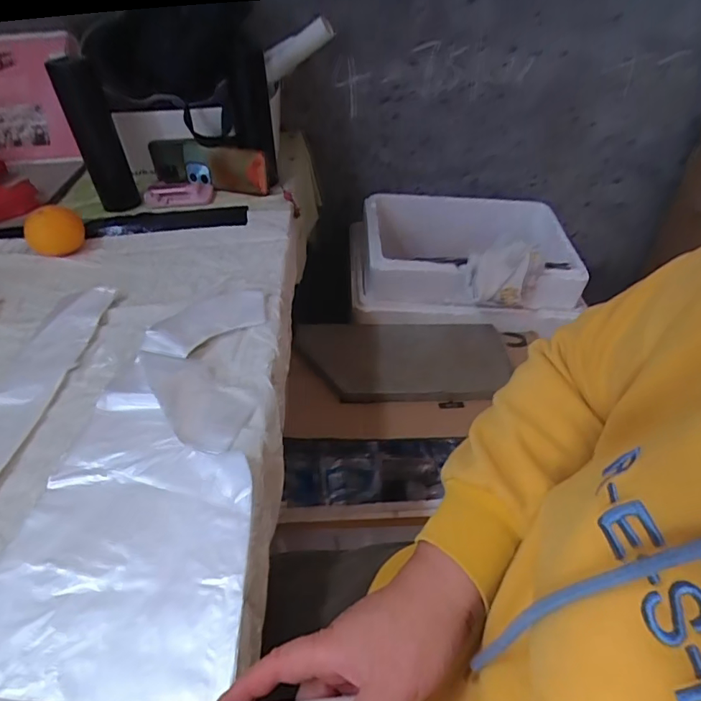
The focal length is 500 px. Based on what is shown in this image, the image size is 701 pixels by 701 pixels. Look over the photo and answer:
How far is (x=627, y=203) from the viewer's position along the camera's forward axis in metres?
1.18

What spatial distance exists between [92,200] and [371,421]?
58.2cm

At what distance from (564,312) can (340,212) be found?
57.6cm

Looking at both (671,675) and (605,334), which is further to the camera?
(605,334)

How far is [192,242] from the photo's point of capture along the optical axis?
0.73 m

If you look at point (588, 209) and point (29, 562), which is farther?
point (588, 209)

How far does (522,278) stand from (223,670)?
79.6 centimetres

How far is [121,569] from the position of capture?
0.39 m

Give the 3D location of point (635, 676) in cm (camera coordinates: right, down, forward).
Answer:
(10.6, 12.2, 18.6)

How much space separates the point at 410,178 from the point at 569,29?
377 millimetres

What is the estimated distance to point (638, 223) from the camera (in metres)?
1.22

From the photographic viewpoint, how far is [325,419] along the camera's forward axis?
0.82m

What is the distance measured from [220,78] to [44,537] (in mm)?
667

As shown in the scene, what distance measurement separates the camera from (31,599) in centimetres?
37.4

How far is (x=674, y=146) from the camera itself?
1080 mm

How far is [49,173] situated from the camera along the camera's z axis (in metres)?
0.92

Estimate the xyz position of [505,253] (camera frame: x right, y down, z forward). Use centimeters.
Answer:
(28.9, -18.0, 93.1)

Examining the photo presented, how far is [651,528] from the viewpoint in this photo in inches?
7.58

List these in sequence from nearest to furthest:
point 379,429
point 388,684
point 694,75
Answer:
point 388,684 → point 379,429 → point 694,75

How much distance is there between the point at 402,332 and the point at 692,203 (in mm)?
671

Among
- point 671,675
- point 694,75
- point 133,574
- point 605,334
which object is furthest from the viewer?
point 694,75

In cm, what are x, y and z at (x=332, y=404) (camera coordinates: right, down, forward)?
(-3.0, 9.0, 83.8)

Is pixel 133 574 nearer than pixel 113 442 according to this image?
Yes
